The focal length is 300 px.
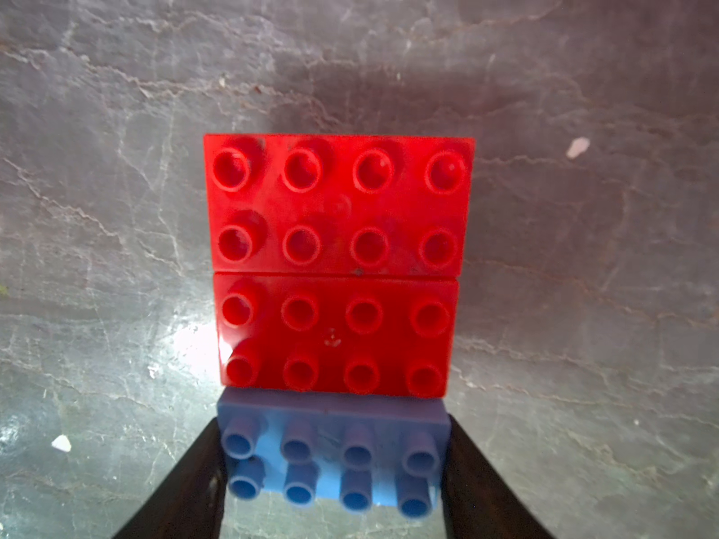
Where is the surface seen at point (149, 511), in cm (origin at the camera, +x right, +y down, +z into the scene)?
(-4.4, 4.7, 6.0)

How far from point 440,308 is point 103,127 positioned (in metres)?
0.126

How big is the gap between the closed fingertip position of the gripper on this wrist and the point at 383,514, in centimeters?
7.9

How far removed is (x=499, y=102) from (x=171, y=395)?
0.166m

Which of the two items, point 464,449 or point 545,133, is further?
point 545,133

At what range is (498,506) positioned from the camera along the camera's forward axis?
6.6 cm

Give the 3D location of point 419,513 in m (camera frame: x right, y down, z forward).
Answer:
(0.017, 0.064, 0.089)

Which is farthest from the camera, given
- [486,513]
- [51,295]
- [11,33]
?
[51,295]

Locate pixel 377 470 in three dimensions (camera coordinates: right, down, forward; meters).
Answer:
(0.005, 0.053, 0.087)

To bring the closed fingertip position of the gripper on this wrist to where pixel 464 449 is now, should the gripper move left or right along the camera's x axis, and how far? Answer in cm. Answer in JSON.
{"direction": "right", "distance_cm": 3.5}

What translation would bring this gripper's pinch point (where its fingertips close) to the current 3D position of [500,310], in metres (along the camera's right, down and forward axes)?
(0.062, -0.034, 0.028)

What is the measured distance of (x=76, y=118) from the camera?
9.7 cm

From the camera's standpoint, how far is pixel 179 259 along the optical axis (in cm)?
11.1

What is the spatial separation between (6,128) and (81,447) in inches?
5.02

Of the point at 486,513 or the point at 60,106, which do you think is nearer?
the point at 486,513

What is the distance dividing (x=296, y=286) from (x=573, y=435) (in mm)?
140

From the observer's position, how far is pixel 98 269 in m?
0.110

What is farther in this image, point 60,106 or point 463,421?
point 463,421

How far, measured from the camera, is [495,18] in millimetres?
100

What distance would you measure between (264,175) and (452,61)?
0.247ft

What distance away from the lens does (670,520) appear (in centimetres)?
15.4

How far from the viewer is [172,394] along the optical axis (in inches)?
4.91

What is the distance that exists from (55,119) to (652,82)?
0.671 feet

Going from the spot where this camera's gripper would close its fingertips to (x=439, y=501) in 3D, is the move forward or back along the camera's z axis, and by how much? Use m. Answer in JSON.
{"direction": "forward", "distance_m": 0.049}

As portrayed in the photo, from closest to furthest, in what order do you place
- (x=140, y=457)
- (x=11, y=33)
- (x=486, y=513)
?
(x=486, y=513) < (x=11, y=33) < (x=140, y=457)

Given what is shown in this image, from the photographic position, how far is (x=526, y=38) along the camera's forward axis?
0.102m

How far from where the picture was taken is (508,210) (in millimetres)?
115
